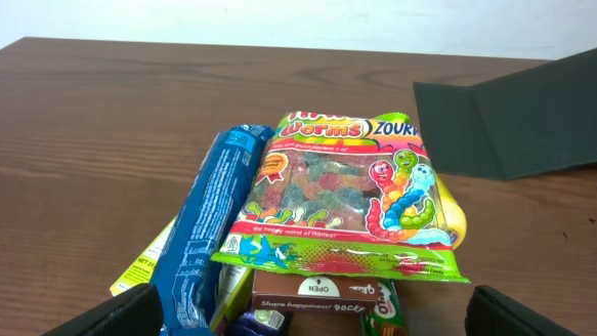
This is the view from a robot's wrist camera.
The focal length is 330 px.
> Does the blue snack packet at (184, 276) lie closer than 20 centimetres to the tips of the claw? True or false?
true
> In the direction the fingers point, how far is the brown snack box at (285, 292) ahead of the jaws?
7.4 centimetres along the approach axis.
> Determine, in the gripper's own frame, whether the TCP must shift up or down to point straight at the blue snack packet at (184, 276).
Move the gripper down.
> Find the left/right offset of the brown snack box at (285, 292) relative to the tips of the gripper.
That's 1.5 centimetres to the left.
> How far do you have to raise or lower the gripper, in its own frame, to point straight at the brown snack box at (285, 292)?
Move 6.7 centimetres down.
